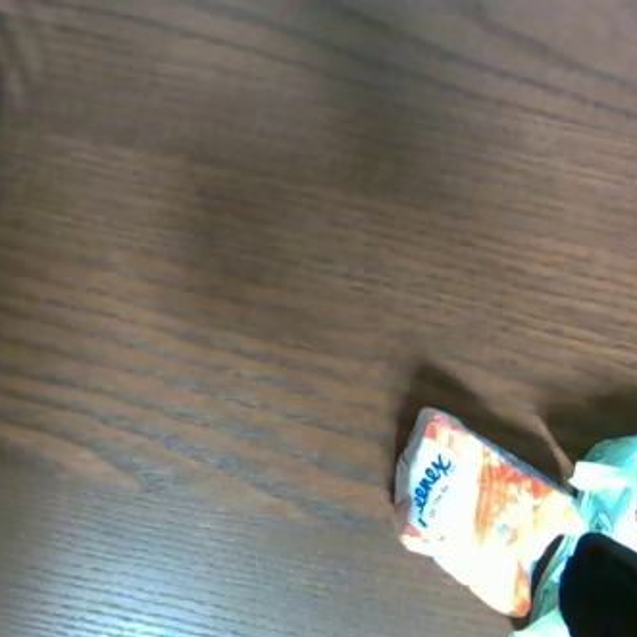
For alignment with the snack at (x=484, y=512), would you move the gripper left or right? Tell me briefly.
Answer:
Easy: right.
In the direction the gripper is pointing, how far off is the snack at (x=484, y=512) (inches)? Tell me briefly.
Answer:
3.9 inches in the pointing direction.
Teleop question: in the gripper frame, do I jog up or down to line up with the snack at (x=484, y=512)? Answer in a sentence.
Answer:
Shift down.
